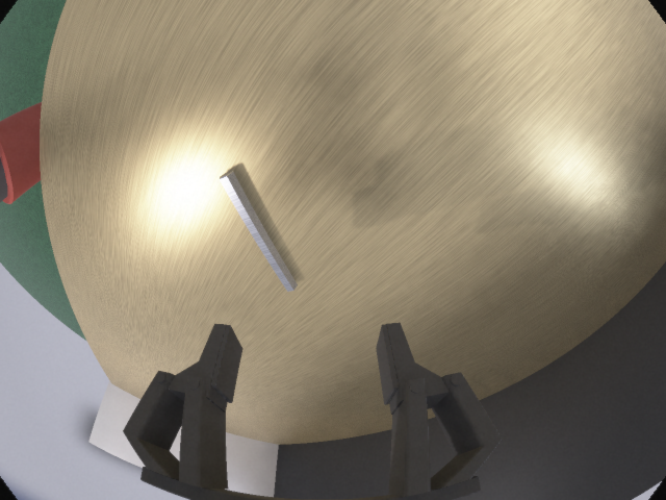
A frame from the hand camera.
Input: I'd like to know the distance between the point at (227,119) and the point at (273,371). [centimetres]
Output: 26.6 cm
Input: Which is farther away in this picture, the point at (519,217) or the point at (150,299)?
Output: the point at (150,299)
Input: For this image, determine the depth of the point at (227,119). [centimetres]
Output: 9.9 cm
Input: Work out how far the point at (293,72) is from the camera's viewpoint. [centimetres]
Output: 8.7 cm
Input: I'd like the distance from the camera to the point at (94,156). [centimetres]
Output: 10.2 cm
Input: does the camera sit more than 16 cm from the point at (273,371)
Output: yes
